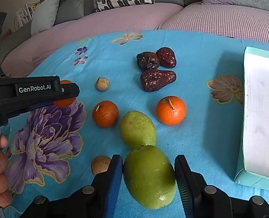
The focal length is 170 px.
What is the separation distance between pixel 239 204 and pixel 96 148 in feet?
0.540

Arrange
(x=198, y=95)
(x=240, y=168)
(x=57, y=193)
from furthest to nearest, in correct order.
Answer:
(x=198, y=95)
(x=57, y=193)
(x=240, y=168)

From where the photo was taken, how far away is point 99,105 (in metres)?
0.207

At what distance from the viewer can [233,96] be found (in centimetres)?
19.7

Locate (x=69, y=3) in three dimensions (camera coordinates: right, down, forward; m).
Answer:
(-0.577, -0.908, 1.114)

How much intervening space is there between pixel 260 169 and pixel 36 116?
34.7cm

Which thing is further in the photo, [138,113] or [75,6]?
[75,6]

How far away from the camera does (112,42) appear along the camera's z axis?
0.418 metres

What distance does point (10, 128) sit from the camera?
27.1 cm

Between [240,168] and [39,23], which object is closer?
[240,168]

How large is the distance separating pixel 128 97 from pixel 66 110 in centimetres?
10.7

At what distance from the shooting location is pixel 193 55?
0.286m

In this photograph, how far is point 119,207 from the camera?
13.4 centimetres

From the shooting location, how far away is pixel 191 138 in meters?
0.169

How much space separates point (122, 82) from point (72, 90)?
108 mm

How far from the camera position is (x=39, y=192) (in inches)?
6.38

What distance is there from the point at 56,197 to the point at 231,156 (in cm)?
19.7

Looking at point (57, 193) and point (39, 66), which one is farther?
point (39, 66)

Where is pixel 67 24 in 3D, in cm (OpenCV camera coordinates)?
(-48.9, -61.5, 100.4)

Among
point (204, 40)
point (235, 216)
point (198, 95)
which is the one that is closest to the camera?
point (235, 216)

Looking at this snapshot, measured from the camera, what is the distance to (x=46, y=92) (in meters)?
0.115

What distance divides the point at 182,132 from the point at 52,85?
141 mm

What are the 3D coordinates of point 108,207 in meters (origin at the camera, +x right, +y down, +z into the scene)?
(-0.013, 0.048, 0.069)
